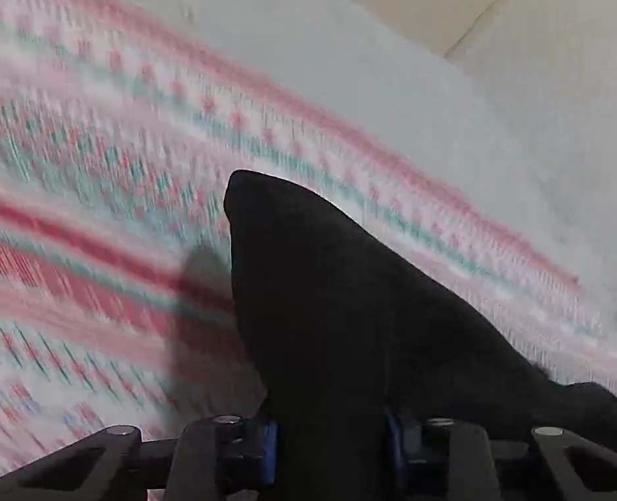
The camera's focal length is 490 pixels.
[INFO] the pants at pixel (x=341, y=309) depth: 16 centimetres
[INFO] distance the bed at pixel (x=469, y=240) to the patterned blanket at pixel (x=18, y=230): 45 centimetres
[INFO] depth to the bed at pixel (x=469, y=240): 52 centimetres
[INFO] distance from camera to the patterned blanket at pixel (x=18, y=230): 20 centimetres
[INFO] distance from the pants at pixel (x=341, y=309) to the spot at (x=598, y=131): 192 centimetres
[INFO] greater camera distance (the spot at (x=131, y=50), the spot at (x=181, y=479)): the spot at (x=131, y=50)
[INFO] lens-to-spot at (x=554, y=347) distance: 48 centimetres
